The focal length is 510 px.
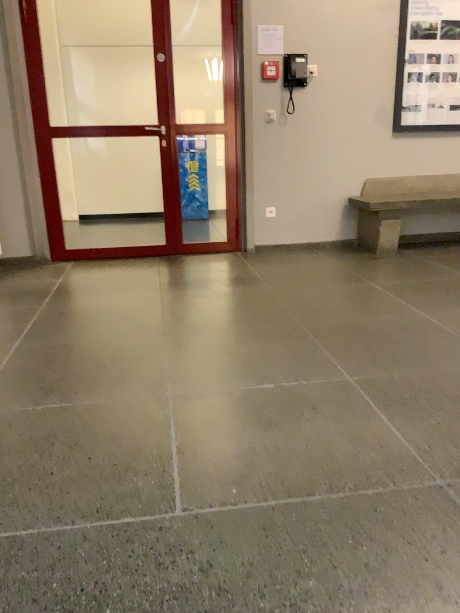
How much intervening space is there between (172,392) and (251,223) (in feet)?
9.23

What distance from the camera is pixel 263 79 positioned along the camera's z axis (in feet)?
13.8

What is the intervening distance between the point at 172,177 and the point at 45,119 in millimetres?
1099

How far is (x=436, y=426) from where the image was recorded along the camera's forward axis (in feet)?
5.57

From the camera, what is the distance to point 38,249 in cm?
434

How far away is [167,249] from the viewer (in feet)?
14.9

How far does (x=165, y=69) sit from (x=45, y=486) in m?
3.62

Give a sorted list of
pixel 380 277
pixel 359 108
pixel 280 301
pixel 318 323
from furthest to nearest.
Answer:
pixel 359 108 → pixel 380 277 → pixel 280 301 → pixel 318 323

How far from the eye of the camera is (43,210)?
4.23 metres

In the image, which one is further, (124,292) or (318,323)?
(124,292)

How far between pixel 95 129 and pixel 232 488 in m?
3.60

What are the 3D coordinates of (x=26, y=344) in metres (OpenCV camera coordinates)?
(-1.01, 0.23, 2.55)

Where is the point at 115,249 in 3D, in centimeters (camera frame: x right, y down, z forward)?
(-101, -45, 453)

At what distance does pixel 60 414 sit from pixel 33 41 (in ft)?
10.7

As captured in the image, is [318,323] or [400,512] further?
[318,323]

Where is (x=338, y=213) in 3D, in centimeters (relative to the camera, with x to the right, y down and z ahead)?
(99, -79, 462)

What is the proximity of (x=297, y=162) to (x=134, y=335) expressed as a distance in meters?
2.53

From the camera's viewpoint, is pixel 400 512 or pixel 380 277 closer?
pixel 400 512

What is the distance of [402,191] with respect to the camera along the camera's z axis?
430 centimetres

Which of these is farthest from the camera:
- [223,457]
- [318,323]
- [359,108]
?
[359,108]

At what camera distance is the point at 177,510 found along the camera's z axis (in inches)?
52.5

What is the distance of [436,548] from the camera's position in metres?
1.19

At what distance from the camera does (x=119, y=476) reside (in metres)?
1.48
